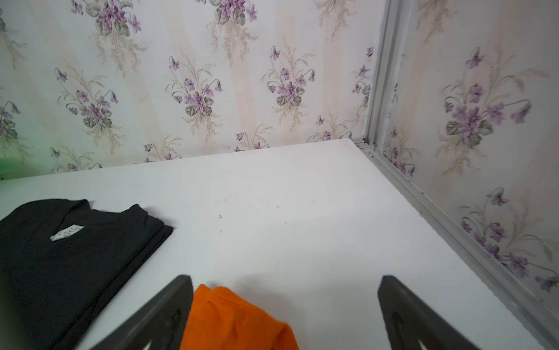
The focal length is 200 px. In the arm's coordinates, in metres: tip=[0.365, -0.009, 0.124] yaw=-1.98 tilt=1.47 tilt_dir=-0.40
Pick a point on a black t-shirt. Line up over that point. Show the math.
Black t-shirt: pixel (63, 277)
Spot straight below the gripper: below the picture
Error right in the picture ≈ -0.265 m
Error up in the picture ≈ 0.076 m
Picture right, in the arm's axes = (cos(yaw), sin(yaw)) = (cos(-1.98), sin(-1.98)) = (-0.398, -0.917)
Picture up, in the arm's axes = (-sin(yaw), cos(yaw)) = (0.917, -0.398)
Move = error right * picture right + error up * picture up = -0.265 * (-0.398, -0.917) + 0.076 * (0.917, -0.398) = (0.175, 0.213) m
Goal = tip + move = (0.365, -0.009) + (0.175, 0.213) = (0.540, 0.204) m
Length of the move = sqrt(0.175^2 + 0.213^2) = 0.276 m
Already lined up (within 0.02 m)? 0.276 >= 0.02, so no
